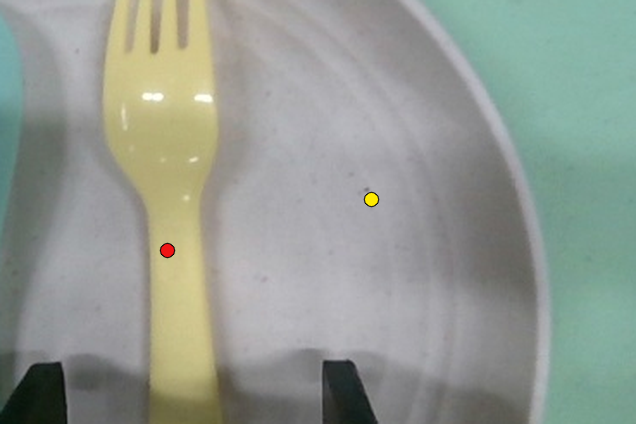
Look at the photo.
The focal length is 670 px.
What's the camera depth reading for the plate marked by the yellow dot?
About 16.1 centimetres
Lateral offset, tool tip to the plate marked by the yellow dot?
4.3 centimetres to the right
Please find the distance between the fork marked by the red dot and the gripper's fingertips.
About 3.7 centimetres
